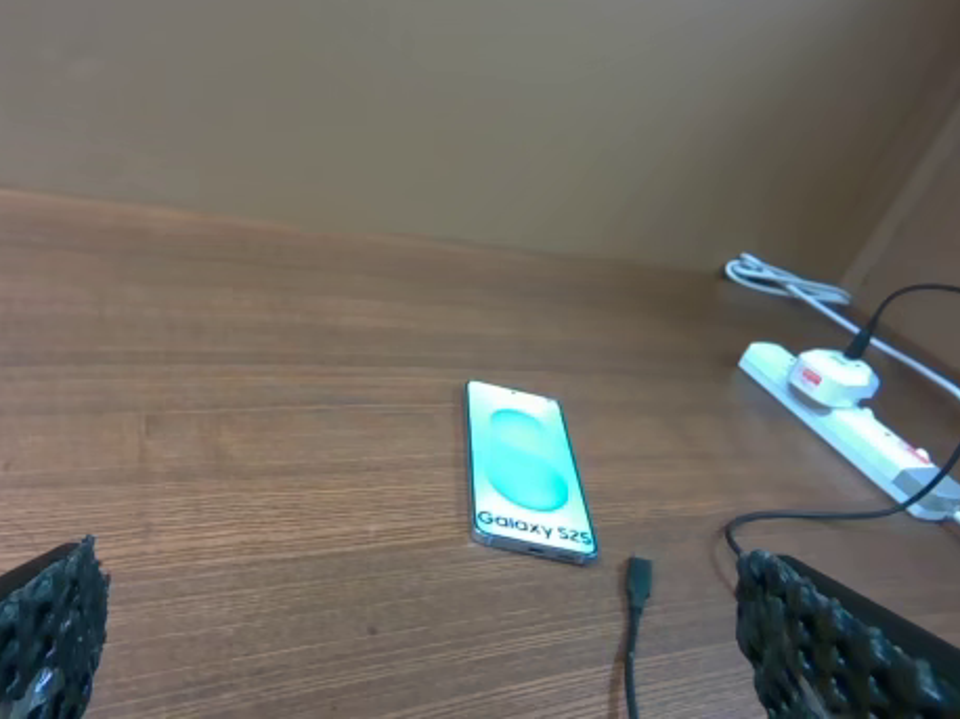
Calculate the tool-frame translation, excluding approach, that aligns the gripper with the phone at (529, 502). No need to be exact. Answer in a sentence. Move 5 centimeters right and 17 centimeters down.
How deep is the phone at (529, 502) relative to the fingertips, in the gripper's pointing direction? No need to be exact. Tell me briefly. 23 centimeters from the fingertips.
